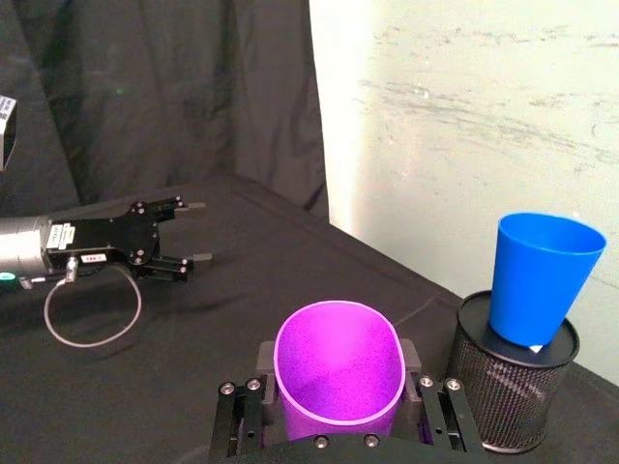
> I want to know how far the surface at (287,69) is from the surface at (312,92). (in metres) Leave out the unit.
0.076
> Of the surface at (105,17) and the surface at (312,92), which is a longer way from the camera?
surface at (312,92)
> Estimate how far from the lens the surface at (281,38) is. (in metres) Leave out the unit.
0.818
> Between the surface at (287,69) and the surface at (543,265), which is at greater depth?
surface at (287,69)
